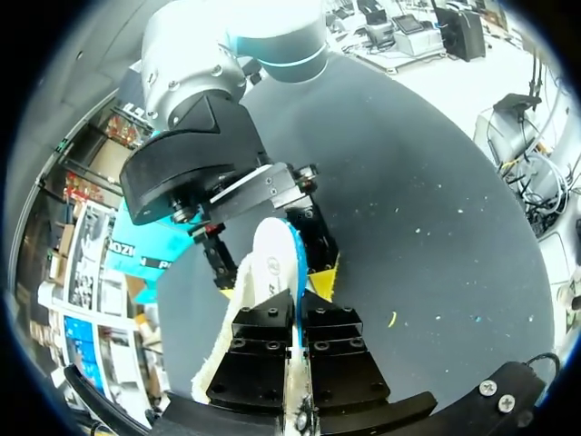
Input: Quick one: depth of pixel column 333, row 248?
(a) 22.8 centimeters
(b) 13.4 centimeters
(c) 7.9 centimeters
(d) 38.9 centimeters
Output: b
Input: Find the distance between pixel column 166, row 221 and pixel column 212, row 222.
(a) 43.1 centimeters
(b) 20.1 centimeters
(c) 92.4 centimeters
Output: b
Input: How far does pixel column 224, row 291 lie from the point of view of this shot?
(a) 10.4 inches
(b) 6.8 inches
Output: b
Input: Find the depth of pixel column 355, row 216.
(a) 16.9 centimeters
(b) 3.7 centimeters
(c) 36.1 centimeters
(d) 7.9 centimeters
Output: a
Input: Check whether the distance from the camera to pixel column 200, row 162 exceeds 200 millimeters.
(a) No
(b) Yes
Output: a
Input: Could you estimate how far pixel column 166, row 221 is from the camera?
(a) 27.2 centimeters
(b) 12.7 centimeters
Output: a
